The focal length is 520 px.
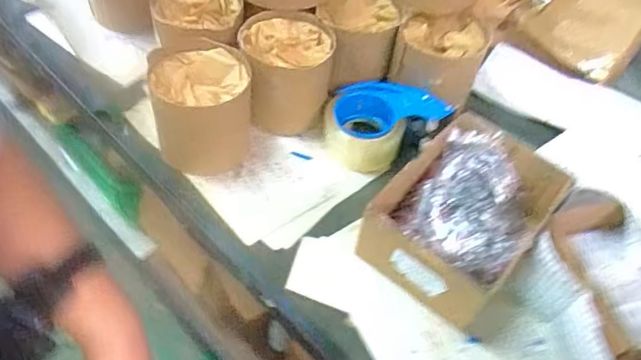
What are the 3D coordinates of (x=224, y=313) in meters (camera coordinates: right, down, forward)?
(-0.177, 0.247, 0.918)

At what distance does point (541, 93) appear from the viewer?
2.516 ft

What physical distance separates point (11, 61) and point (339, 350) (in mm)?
923

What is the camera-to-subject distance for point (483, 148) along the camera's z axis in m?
0.616

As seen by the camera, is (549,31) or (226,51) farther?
(549,31)

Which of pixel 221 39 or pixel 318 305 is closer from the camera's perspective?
pixel 318 305

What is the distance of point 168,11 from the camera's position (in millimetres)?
692

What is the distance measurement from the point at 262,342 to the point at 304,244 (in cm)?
39.6

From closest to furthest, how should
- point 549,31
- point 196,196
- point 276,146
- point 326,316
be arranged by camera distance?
point 326,316 → point 196,196 → point 276,146 → point 549,31

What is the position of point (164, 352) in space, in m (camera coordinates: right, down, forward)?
(-0.381, 0.419, 1.201)

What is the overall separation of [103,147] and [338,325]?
716 millimetres

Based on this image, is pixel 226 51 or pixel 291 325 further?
pixel 226 51

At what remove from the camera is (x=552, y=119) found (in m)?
0.752

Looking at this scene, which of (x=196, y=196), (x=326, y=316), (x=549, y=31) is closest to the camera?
(x=326, y=316)

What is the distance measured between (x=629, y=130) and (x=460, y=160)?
10.36 inches

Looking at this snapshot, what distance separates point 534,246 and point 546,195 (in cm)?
10.2

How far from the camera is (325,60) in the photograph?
0.647 meters

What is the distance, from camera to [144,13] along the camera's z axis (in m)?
0.840

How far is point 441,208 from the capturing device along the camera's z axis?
22.85 inches

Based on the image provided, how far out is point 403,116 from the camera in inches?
26.31

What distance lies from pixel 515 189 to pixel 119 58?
57.6 cm

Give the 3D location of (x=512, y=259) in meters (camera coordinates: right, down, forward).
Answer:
(0.198, 0.084, 0.537)

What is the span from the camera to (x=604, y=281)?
557 mm
